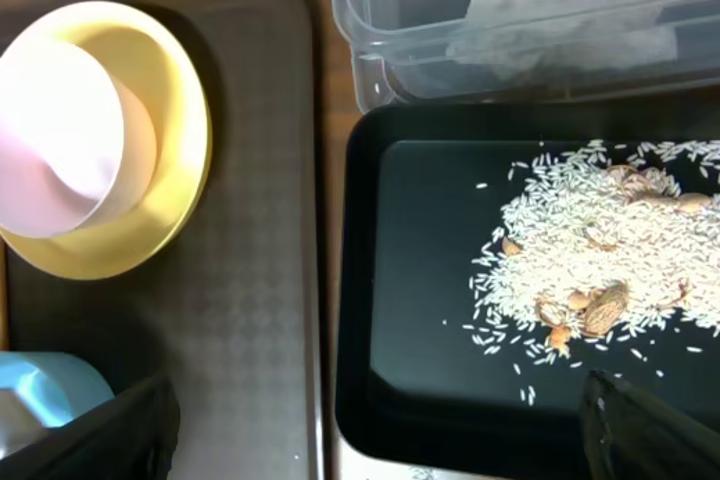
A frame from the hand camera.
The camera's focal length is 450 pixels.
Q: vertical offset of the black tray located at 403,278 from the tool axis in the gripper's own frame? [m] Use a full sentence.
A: The gripper's vertical error to the black tray located at 403,278, expressed in its own frame, is 0.058 metres down.
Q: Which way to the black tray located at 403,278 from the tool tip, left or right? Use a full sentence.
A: To center on the black tray located at 403,278, the arm must translate right.
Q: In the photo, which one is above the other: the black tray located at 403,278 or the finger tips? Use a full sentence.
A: In the photo, the black tray located at 403,278 is above the finger tips.
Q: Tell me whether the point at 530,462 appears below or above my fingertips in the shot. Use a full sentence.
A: The point at 530,462 appears below the fingertips in the shot.
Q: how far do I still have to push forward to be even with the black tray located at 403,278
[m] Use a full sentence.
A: Depth-wise, along the approach, the black tray located at 403,278 lies in front of the fingers by 0.167 metres.
